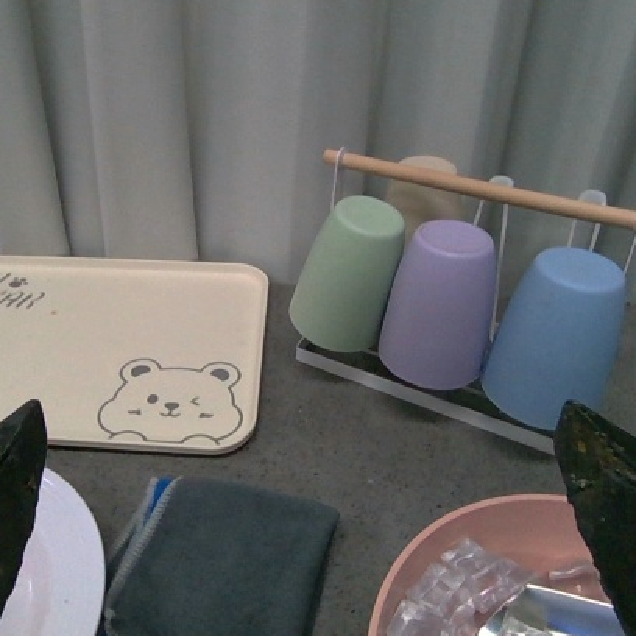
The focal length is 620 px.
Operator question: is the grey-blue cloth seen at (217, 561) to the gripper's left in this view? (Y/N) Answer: Y
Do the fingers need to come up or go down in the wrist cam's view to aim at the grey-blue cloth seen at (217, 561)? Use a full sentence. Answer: Go down to aim at the grey-blue cloth seen at (217, 561).
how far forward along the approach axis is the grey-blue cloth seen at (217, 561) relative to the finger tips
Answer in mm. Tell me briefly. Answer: Something like 160 mm.
